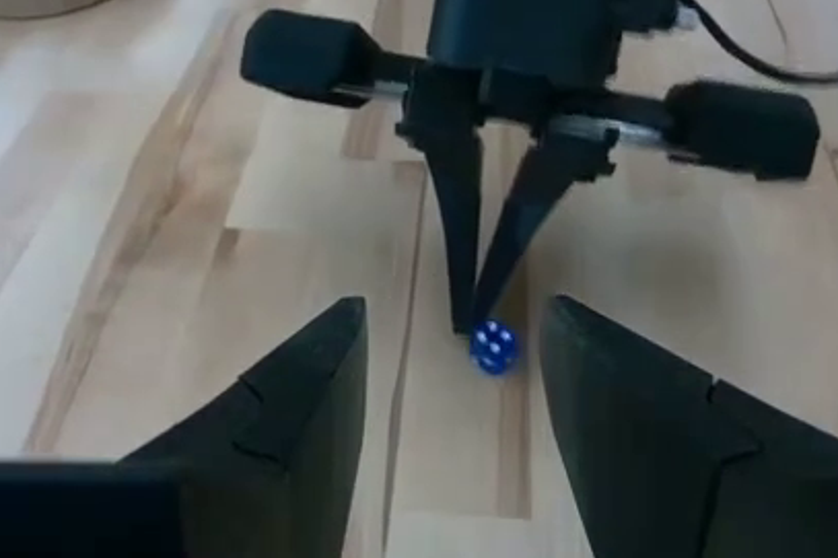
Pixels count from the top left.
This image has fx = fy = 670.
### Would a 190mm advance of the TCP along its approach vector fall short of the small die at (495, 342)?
no

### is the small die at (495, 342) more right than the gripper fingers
yes

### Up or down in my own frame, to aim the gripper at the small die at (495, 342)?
down

